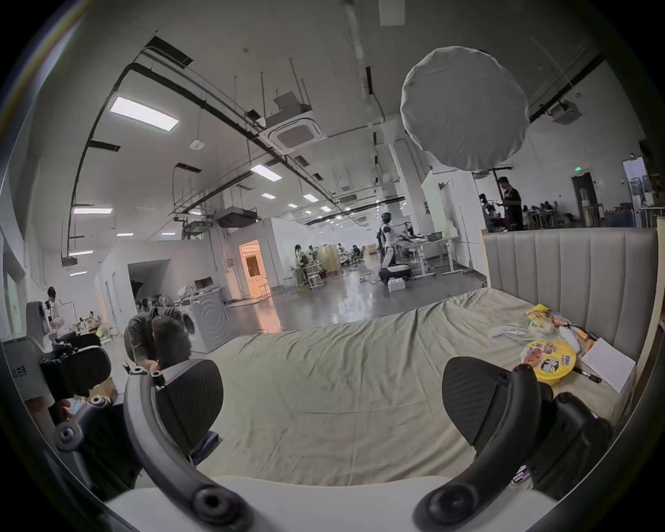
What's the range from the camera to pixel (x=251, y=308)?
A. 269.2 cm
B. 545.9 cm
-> B
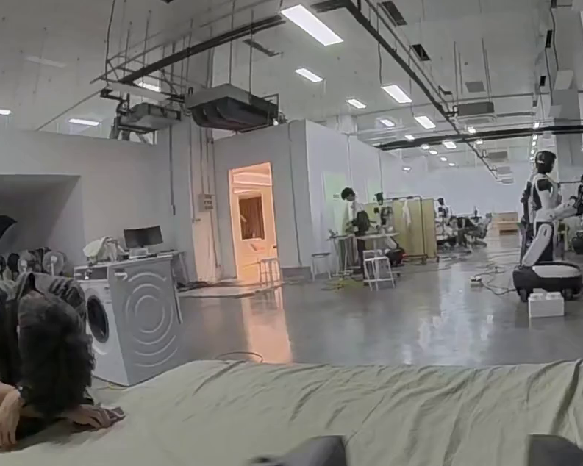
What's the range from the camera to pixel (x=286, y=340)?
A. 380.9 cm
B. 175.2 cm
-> A
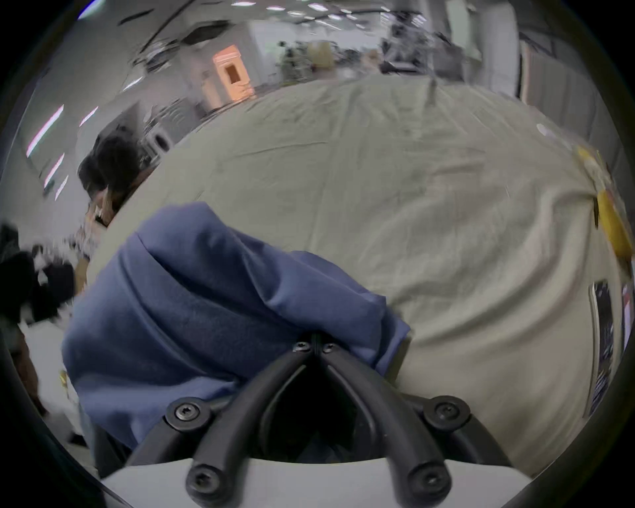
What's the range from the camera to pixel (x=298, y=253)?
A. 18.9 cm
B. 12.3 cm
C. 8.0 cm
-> B
